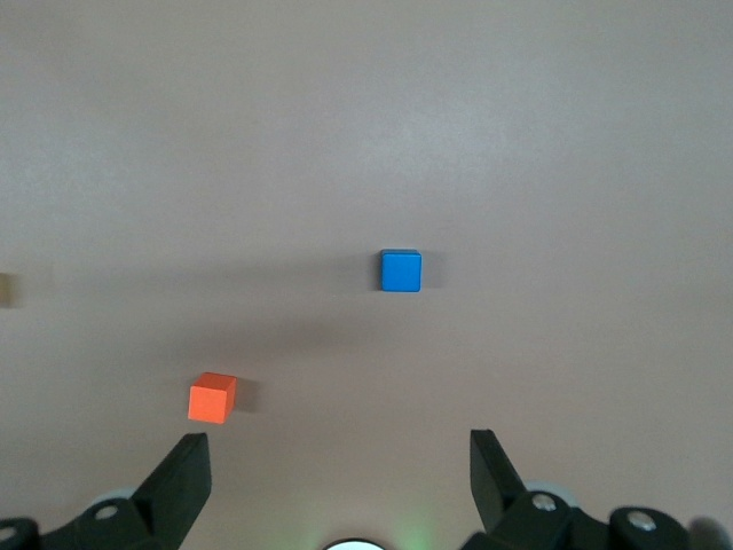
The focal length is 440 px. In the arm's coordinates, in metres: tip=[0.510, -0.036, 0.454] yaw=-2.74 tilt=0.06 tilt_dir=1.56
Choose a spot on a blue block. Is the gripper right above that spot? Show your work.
Blue block: pixel (401, 266)
Going straight down, the gripper lands at: (366, 262)
Error right in the picture ≈ 0.045 m
Error up in the picture ≈ 0.001 m
Picture right, in the arm's axes = (cos(yaw), sin(yaw)) = (cos(-2.74), sin(-2.74)) = (-0.920, -0.391)
Picture up, in the arm's axes = (-sin(yaw), cos(yaw)) = (0.391, -0.920)
Move = error right * picture right + error up * picture up = 0.045 * (-0.920, -0.391) + 0.001 * (0.391, -0.920) = (-0.041, -0.019) m
New position = tip + move = (0.510, -0.036) + (-0.041, -0.019) = (0.469, -0.055) m
Distance to move = sqrt((-0.041)^2 + (-0.019)^2) = 0.045 m
Lined up (within 0.02 m)? 0.045 >= 0.02, so no
